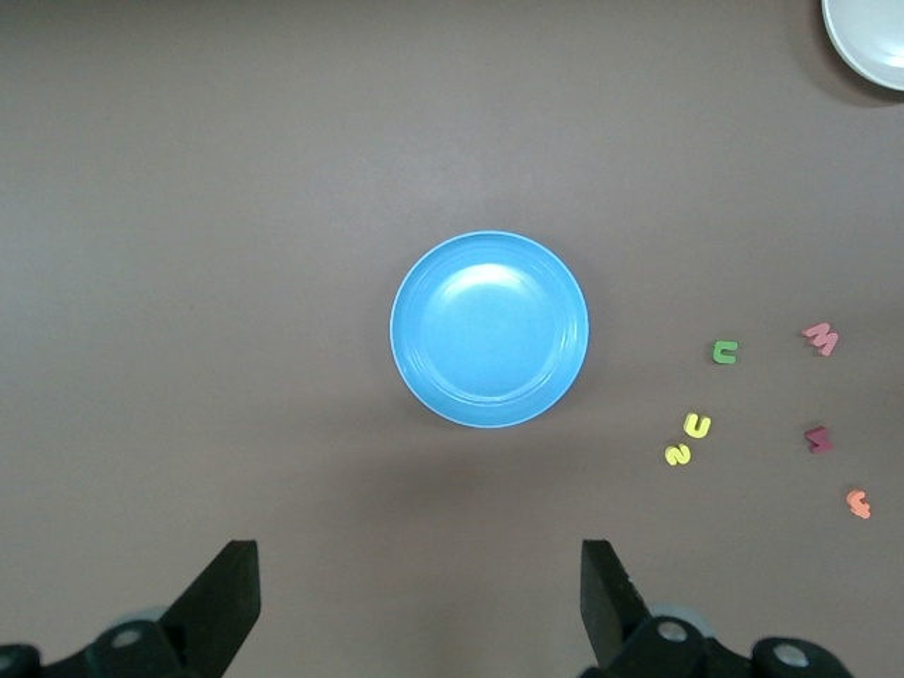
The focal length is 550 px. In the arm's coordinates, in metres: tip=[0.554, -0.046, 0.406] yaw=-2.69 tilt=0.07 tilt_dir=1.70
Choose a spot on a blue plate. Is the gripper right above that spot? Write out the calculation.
Blue plate: pixel (488, 324)
Where the gripper would land: (455, 345)
Offset right in the image ≈ 0.034 m
Offset up in the image ≈ 0.021 m
Image right, in the arm's axes = (cos(yaw), sin(yaw)) = (cos(-2.69), sin(-2.69)) = (-0.900, -0.436)
Image up, in the arm's axes = (-sin(yaw), cos(yaw)) = (0.436, -0.900)
Move = offset right * image right + offset up * image up = 0.034 * (-0.900, -0.436) + 0.021 * (0.436, -0.900) = (-0.021, -0.034) m
Goal = tip + move = (0.554, -0.046) + (-0.021, -0.034) = (0.533, -0.080) m
Distance to move = sqrt((-0.021)^2 + (-0.034)^2) = 0.040 m
Lined up (within 0.02 m)? 0.040 >= 0.02, so no
